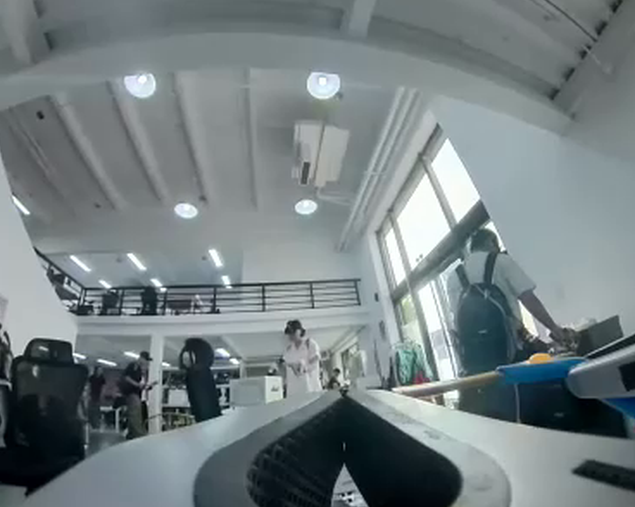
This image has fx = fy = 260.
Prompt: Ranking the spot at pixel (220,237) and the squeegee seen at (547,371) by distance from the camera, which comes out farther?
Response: spot at pixel (220,237)

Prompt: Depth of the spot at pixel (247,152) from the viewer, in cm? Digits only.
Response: 626.9

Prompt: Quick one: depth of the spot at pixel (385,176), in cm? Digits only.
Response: 557.2

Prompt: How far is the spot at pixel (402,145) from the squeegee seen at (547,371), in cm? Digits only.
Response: 532.7

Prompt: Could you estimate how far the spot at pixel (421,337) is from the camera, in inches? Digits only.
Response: 194.5

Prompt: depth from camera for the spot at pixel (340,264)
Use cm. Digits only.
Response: 772.1

